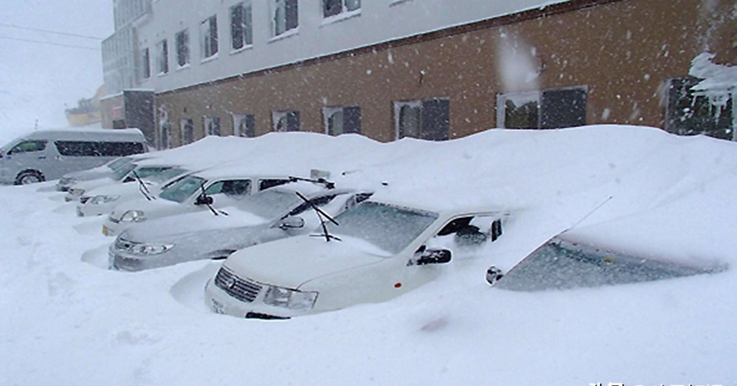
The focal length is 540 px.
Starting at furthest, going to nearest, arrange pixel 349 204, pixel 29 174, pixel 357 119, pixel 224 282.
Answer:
pixel 29 174, pixel 357 119, pixel 349 204, pixel 224 282

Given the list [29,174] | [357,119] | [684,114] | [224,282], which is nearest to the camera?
[224,282]

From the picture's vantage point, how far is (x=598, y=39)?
8.73 meters

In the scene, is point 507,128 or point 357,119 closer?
point 507,128

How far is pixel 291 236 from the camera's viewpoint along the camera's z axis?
6.45 metres

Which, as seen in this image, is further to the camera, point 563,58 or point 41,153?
point 41,153

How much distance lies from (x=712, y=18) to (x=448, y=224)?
557 cm

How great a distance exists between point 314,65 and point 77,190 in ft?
22.4

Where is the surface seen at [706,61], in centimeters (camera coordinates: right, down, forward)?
(480, -186, 759)

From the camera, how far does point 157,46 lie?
27.1 metres

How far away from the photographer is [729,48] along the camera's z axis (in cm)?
733

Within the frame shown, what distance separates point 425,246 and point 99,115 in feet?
221

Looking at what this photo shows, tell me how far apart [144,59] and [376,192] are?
2747 centimetres

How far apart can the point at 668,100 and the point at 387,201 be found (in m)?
5.22

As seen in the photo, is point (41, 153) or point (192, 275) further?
point (41, 153)

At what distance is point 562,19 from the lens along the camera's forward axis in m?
9.17

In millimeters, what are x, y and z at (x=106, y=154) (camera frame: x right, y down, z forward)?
(-8619, -1261, 17578)

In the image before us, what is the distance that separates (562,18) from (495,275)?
6.77 m

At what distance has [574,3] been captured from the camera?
896 centimetres

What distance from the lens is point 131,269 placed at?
235 inches

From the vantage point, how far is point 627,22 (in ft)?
27.5

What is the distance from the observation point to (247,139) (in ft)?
44.0

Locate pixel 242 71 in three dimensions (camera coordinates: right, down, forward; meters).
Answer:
(-4.46, -4.28, 18.88)
